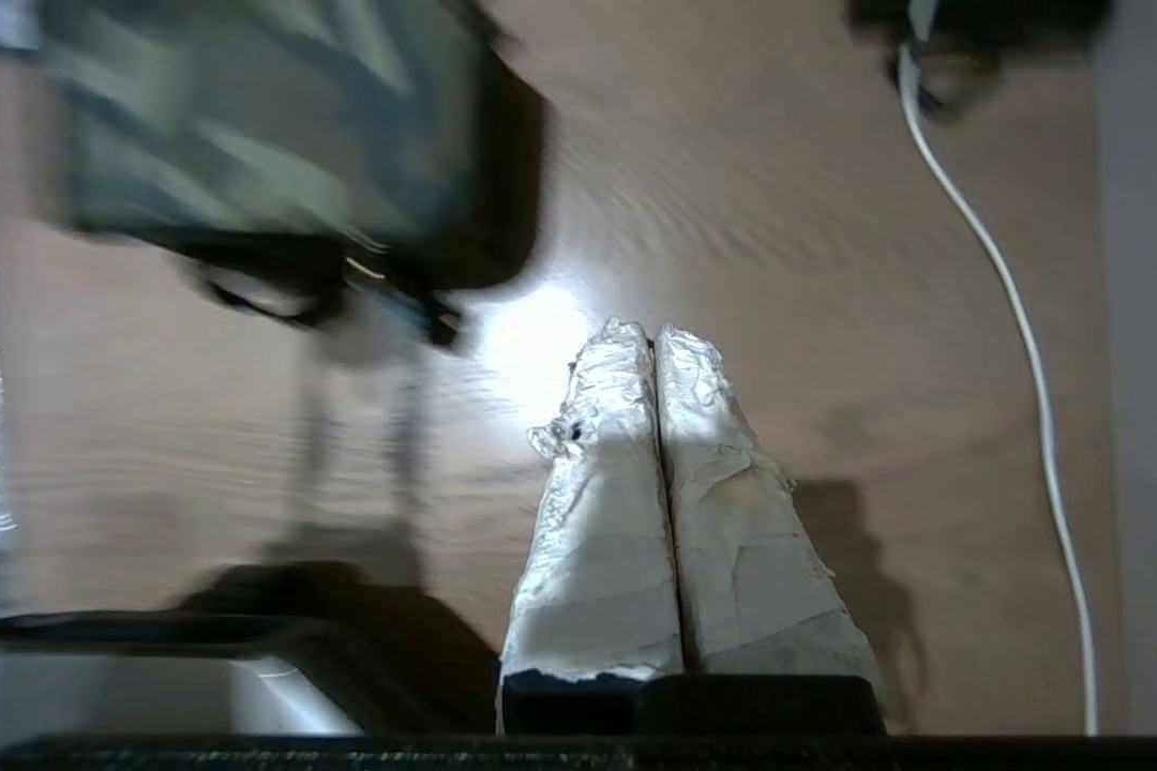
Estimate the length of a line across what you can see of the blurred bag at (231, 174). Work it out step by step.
Actual size ≈ 36.6 cm
Endpoints: (62, 174), (541, 174)
Size in the image = 541 - 62 = 479 px
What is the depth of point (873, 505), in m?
0.605
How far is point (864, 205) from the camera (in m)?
0.615
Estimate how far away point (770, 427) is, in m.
0.615
